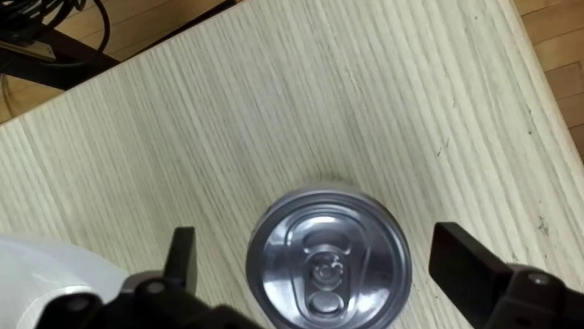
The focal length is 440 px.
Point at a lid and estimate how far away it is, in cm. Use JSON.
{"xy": [327, 256], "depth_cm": 14.6}
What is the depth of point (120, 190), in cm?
27.1
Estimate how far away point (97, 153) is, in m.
0.272
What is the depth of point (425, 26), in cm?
23.1
